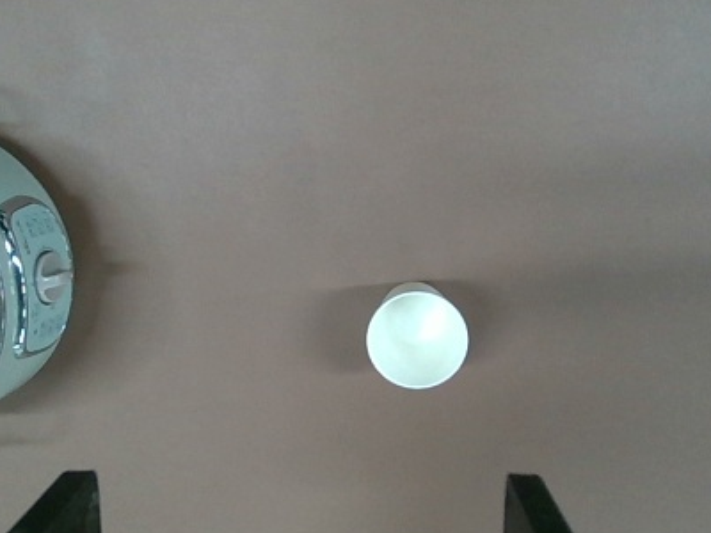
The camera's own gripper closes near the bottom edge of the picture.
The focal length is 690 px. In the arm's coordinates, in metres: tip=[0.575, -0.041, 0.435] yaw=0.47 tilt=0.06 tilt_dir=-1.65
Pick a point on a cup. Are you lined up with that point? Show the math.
Cup: at (416, 331)
Where the gripper would land: (348, 254)
Error right in the image ≈ 0.052 m
Error up in the image ≈ -0.047 m
Image right, in the arm's axes = (cos(yaw), sin(yaw)) = (cos(0.47), sin(0.47)) = (0.892, 0.453)
Image up, in the arm's axes = (-sin(yaw), cos(yaw)) = (-0.453, 0.892)
Move = error right * image right + error up * image up = 0.052 * (0.892, 0.453) + (-0.047) * (-0.453, 0.892) = (0.068, -0.018) m
New position = tip + move = (0.575, -0.041) + (0.068, -0.018) = (0.643, -0.059) m
Distance to move = sqrt(0.068^2 + (-0.018)^2) = 0.070 m
Lined up (within 0.02 m)? 0.070 >= 0.02, so no
